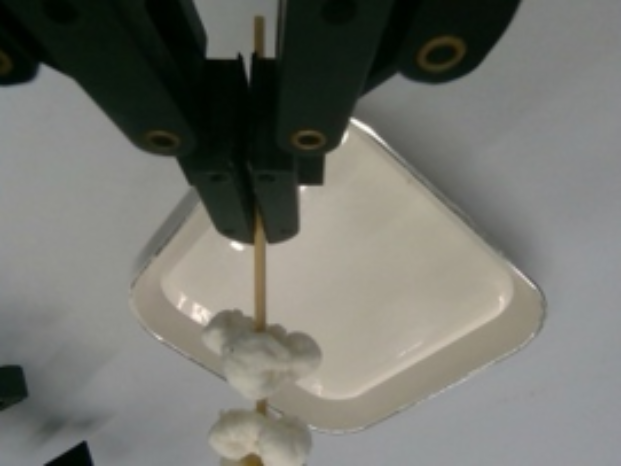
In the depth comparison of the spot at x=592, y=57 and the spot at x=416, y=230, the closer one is the spot at x=592, y=57.
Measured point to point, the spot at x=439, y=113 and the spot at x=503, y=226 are 5.8 cm apart.
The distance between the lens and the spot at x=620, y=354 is 21.1 cm.
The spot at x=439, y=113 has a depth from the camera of 15.5 cm.
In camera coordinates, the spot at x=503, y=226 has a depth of 17.8 cm.
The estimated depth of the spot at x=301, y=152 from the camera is 7.2 cm.
